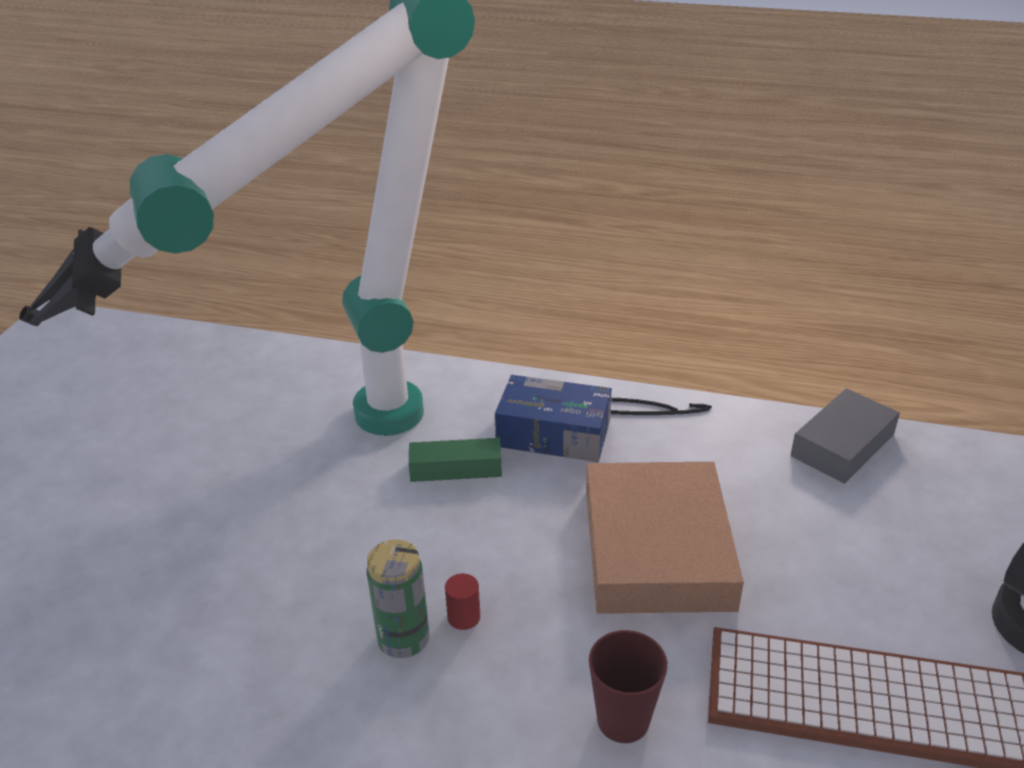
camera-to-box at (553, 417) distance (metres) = 1.46
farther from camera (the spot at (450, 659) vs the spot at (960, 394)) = spot at (960, 394)
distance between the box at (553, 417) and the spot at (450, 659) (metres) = 0.41
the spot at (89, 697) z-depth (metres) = 1.16
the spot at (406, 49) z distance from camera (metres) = 1.20
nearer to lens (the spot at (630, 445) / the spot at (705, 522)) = spot at (705, 522)
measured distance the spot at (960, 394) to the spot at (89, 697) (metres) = 2.21
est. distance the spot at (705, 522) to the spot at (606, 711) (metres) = 0.32
